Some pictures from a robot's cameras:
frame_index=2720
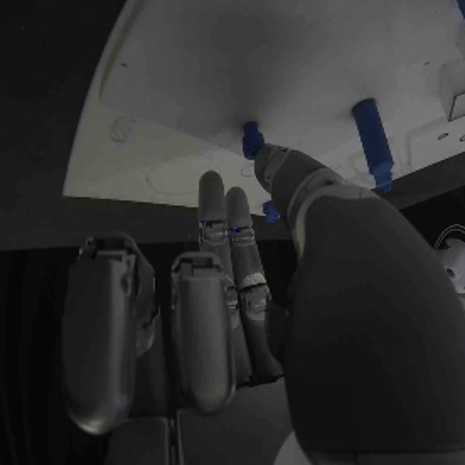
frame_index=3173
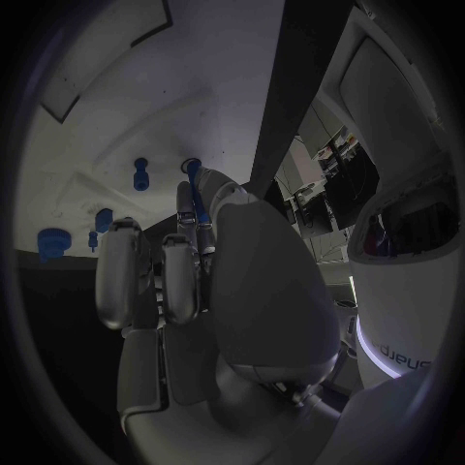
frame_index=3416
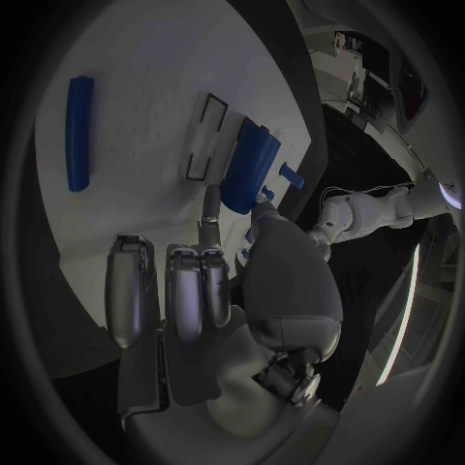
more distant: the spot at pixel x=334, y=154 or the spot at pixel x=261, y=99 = The spot at pixel x=334, y=154
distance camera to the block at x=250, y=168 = 9.9 cm
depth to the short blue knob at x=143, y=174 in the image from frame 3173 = 8.8 cm
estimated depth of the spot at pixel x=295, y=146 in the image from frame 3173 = 120.7 cm
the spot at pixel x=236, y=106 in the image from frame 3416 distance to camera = 9.9 cm
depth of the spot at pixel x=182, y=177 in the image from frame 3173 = 14.0 cm
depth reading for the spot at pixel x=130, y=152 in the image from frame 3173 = 7.9 cm
